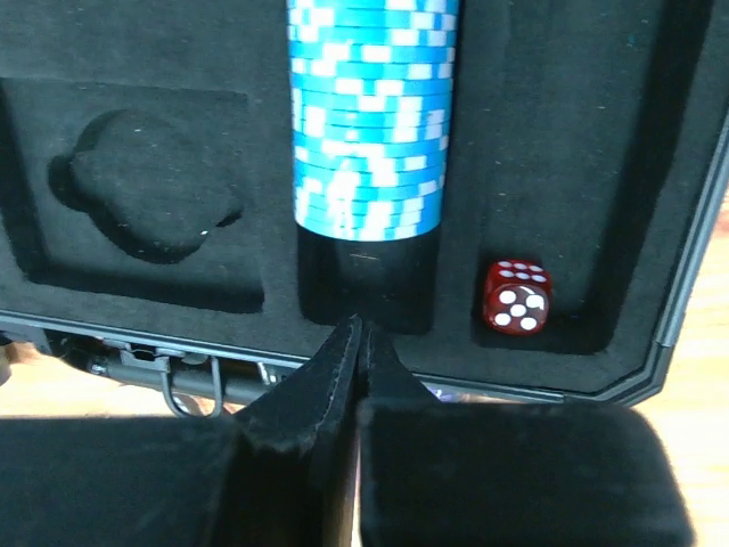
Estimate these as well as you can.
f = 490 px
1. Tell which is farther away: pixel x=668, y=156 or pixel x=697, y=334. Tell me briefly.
Pixel x=697, y=334 is farther.
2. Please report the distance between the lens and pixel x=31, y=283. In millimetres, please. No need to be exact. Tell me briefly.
About 172 mm.
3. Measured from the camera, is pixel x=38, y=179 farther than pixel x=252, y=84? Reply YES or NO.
YES.
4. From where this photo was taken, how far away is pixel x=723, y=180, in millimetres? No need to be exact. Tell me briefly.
Maybe 111 mm.
